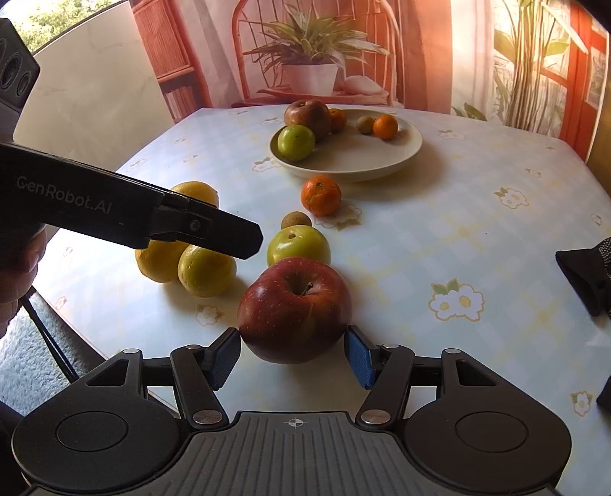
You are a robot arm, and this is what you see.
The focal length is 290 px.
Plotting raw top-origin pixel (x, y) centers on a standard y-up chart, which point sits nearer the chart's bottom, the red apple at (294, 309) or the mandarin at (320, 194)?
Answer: the mandarin
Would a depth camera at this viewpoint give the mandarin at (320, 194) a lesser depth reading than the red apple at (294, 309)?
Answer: no
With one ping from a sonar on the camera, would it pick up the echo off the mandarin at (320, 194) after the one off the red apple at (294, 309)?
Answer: yes
